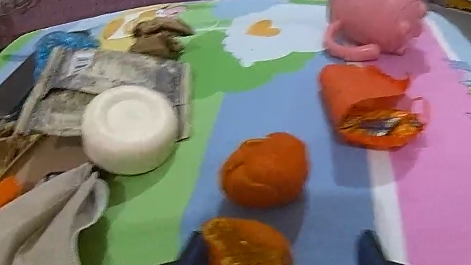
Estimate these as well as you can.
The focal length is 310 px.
After turning the printed photo 360 degrees, which side of the round orange peel near (x=265, y=177) is the orange snack wrapper near (x=373, y=116) on, right or left? -> right
Numbering them 1 and 2 from the right in this photo, which gets number 1, the round orange peel near (x=265, y=177) or the orange snack wrapper near (x=373, y=116)? -> the orange snack wrapper
A graduated filter darkens the photo progressively toward its bottom edge. Which of the orange snack wrapper near (x=373, y=116) or the round orange peel near (x=265, y=177) gets darkened more? -> the round orange peel
